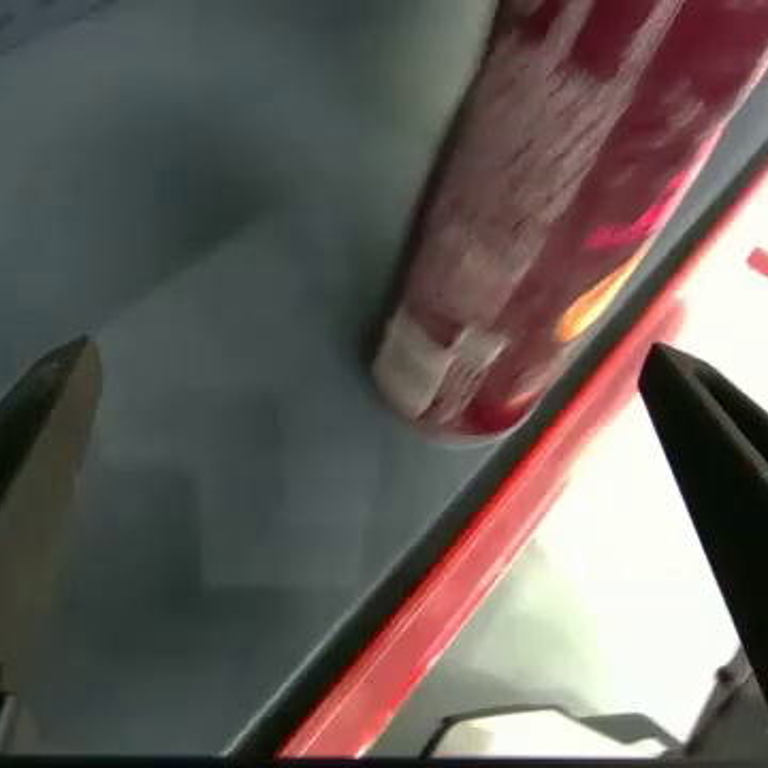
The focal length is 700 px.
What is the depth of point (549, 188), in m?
0.155
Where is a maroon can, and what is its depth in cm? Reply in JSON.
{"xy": [615, 77], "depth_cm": 13.4}
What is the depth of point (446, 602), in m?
0.231
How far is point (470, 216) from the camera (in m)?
0.174
